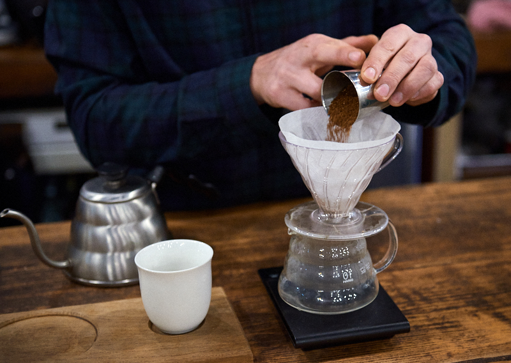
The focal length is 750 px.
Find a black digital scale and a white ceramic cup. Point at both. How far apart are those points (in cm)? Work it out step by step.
Black digital scale: pixel (336, 324), depth ≈ 73.5 cm
White ceramic cup: pixel (175, 284), depth ≈ 70.1 cm
Gap across the image ≈ 16.0 cm
Depth gap = 73.5 - 70.1 = 3.4 cm
Total distance = sqrt(gap across the image^2 + depth gap^2) = sqrt(16.0^2 + 3.4^2) = 16.4 cm
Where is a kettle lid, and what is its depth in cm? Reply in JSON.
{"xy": [114, 185], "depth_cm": 84.8}
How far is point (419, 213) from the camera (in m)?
1.009
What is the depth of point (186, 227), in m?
0.990
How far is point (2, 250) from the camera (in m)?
0.935
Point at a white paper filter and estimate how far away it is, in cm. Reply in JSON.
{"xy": [336, 159], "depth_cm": 71.0}
